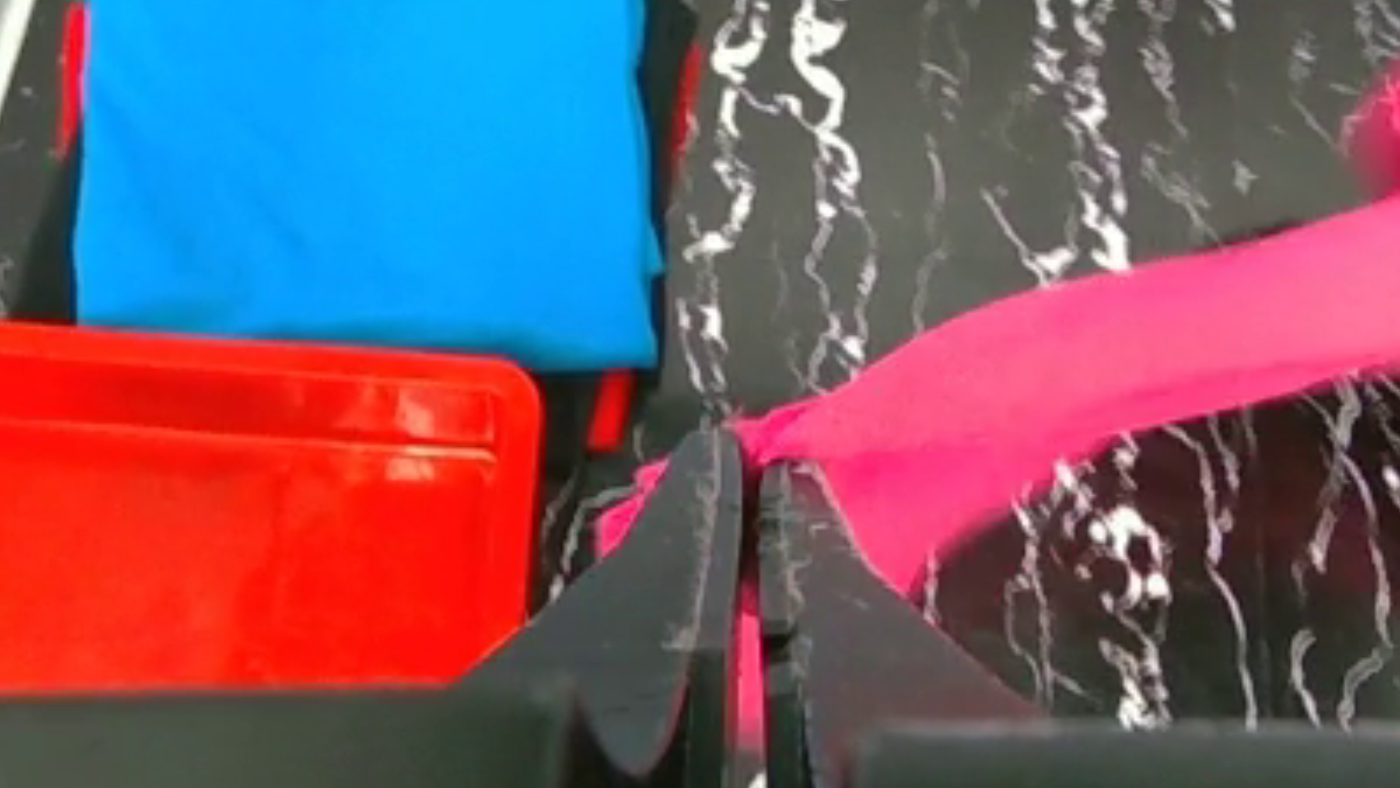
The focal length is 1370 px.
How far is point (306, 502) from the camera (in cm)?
56.8
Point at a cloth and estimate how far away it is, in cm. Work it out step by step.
Position in the image: (369, 134)
Edge pixels: (96, 134), (645, 134)
Apparent size = 645 − 96 = 549 px
Real size ≈ 21.9 cm
Distance = focal length × real size ÷ apparent size = 1370 × 21.9 ÷ 549 = 54.7 cm
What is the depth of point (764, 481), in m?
0.127
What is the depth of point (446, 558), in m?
0.566
